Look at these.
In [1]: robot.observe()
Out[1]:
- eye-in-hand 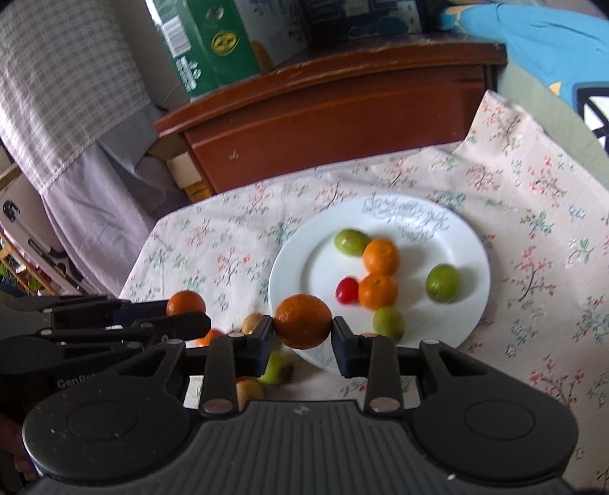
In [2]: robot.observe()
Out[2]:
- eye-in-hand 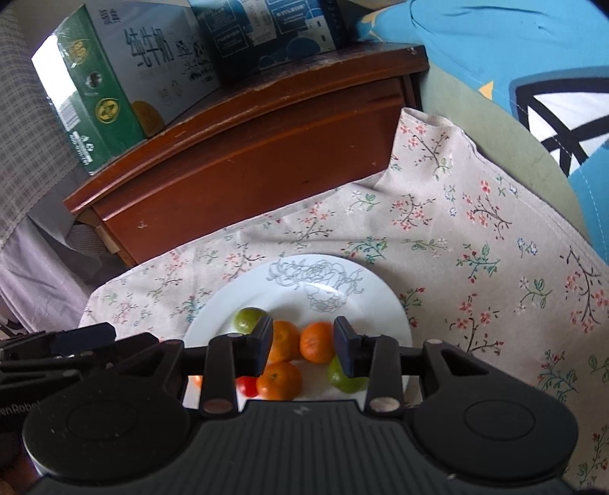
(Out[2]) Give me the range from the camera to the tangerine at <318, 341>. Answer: roughly 193 millimetres
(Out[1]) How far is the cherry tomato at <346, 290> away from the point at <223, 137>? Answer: roughly 274 millimetres
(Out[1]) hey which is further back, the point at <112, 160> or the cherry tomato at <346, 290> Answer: the point at <112, 160>
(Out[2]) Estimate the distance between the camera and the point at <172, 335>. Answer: roughly 276 millimetres
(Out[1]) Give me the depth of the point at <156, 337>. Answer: roughly 135 millimetres
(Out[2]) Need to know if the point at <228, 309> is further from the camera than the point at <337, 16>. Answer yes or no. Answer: no
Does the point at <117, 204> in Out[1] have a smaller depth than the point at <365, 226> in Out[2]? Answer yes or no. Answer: no
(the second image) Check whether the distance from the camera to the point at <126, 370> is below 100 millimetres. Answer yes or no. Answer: yes
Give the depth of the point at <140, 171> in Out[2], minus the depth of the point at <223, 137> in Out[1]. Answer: -83 millimetres
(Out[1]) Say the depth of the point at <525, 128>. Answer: roughly 222 millimetres
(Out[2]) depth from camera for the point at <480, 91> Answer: roughly 159 millimetres
